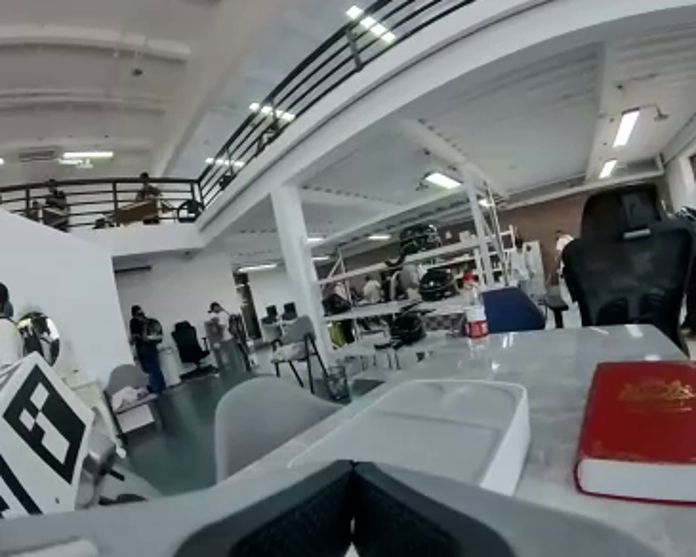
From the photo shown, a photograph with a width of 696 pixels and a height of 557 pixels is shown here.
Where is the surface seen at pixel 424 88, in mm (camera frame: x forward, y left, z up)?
(2051, -571, 1489)

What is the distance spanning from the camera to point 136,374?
96.86 inches

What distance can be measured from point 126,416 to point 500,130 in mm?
5320

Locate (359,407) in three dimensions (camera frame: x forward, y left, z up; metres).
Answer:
(0.589, -0.024, -0.281)

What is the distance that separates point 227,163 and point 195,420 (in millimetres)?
3830

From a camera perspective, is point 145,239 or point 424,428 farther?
point 145,239

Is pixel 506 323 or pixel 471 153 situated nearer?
pixel 506 323

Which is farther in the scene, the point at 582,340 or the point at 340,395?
the point at 340,395

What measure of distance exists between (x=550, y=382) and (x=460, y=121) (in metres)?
3.313

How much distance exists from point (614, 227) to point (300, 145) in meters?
2.895

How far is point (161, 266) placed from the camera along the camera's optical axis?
4932 mm

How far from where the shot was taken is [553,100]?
2.518 m

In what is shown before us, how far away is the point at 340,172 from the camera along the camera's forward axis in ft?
12.671

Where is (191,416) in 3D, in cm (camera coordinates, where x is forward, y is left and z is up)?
(287.5, 183.7, -154.8)

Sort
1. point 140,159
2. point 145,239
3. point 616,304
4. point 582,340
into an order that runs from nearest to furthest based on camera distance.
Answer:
1. point 582,340
2. point 616,304
3. point 145,239
4. point 140,159

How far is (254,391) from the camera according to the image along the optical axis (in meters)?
0.737

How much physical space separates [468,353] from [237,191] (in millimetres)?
3810

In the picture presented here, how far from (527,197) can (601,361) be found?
5433 mm

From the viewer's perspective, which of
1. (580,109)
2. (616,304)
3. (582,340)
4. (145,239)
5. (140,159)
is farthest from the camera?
(140,159)

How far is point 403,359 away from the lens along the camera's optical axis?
360.7 cm

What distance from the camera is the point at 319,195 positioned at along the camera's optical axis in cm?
427.8

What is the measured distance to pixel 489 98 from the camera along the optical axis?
255.6cm

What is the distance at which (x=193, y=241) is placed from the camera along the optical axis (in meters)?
4.881
